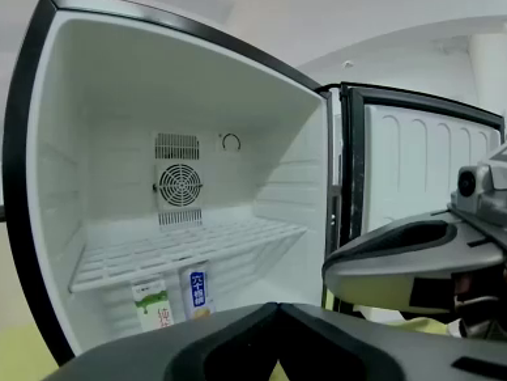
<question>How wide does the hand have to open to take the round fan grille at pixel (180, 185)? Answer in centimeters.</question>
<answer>~8.1 cm</answer>
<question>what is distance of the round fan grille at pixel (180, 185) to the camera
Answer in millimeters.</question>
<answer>~357 mm</answer>
